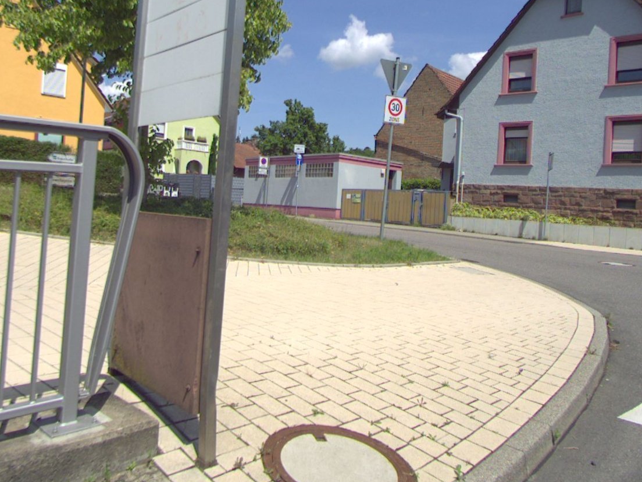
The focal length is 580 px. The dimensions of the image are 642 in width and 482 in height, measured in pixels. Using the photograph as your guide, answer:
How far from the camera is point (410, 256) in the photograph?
36.5ft

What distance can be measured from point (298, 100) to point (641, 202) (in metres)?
38.6

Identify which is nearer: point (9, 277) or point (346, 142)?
point (9, 277)

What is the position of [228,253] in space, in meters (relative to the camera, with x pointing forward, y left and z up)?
(9.73, 1.58, -0.20)

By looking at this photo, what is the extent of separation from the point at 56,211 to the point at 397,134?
38870 millimetres

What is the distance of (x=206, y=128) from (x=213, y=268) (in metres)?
46.7

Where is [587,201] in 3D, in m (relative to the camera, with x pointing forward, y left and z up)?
(22.36, -9.76, 1.46)

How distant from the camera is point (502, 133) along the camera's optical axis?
2526 cm

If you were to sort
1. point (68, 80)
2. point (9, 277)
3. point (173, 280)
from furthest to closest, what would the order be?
1. point (68, 80)
2. point (173, 280)
3. point (9, 277)

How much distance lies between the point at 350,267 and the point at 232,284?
315 cm

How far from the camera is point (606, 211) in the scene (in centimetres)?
2198

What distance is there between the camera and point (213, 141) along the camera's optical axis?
52.2 m

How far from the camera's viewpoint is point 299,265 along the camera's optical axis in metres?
9.21

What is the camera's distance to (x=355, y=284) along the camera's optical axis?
7831 millimetres

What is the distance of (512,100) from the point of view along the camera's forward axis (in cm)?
2414

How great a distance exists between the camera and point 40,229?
30.9 ft

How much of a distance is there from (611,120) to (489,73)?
557 cm

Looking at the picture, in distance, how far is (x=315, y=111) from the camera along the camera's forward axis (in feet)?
181

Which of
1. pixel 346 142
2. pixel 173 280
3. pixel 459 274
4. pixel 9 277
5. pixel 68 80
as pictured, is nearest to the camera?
pixel 9 277

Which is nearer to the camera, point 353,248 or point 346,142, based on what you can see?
point 353,248

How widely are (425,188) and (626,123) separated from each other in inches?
412

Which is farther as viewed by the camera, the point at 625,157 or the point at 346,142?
the point at 346,142

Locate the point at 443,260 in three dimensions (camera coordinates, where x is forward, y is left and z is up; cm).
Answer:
(1171, -237, -35)
